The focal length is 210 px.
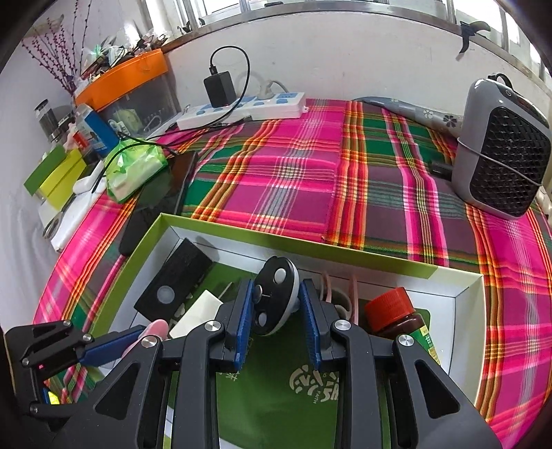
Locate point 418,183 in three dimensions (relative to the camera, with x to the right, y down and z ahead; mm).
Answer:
(140, -47, 168)

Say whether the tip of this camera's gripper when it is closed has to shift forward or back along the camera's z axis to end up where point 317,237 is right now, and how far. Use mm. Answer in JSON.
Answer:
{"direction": "forward", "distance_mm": 29}

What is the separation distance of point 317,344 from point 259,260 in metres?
0.09

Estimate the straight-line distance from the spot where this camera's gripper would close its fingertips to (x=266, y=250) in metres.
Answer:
0.03

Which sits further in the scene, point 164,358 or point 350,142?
point 350,142

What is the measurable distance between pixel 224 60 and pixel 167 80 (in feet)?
0.58

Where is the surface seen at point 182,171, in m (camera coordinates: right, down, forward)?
(-0.114, -0.075, 0.238)

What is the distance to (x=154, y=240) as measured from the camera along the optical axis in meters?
0.15

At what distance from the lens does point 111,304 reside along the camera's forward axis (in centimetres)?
11.6

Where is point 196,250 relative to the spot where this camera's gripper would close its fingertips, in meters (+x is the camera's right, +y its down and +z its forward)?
(-0.056, -0.023, 0.011)

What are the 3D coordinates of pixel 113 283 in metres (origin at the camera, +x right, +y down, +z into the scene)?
(-0.163, 0.052, 0.165)

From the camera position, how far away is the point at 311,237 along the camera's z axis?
0.16 m

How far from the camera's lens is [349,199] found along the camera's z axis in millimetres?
177

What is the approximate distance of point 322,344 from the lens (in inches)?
2.77

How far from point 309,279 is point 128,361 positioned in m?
0.10

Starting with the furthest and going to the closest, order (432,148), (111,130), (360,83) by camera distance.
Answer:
(111,130), (360,83), (432,148)

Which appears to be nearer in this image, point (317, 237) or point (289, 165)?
point (317, 237)

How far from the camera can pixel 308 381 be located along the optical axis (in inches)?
3.84

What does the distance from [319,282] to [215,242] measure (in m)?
0.08

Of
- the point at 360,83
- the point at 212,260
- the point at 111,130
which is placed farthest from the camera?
the point at 111,130

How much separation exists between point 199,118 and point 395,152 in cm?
33.2

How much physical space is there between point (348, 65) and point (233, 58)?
0.800 feet

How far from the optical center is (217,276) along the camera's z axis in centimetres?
15.0

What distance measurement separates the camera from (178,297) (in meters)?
0.13

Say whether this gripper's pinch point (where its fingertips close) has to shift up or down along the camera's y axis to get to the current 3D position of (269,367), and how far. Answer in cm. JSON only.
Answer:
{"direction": "down", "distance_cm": 4.3}

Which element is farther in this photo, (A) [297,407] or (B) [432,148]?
(B) [432,148]

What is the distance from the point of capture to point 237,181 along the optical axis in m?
0.22
